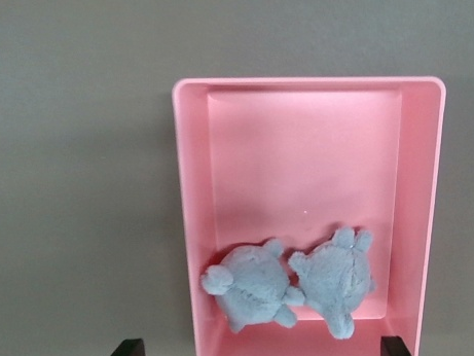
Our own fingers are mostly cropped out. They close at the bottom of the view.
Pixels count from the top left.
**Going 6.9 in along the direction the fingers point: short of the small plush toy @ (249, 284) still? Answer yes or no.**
yes

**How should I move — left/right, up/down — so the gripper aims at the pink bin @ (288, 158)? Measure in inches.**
right: 0.5 in and up: 2.8 in

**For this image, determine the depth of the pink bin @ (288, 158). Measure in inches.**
around 18.3 in

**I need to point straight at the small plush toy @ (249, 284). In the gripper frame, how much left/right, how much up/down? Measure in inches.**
left: 1.2 in and down: 2.6 in

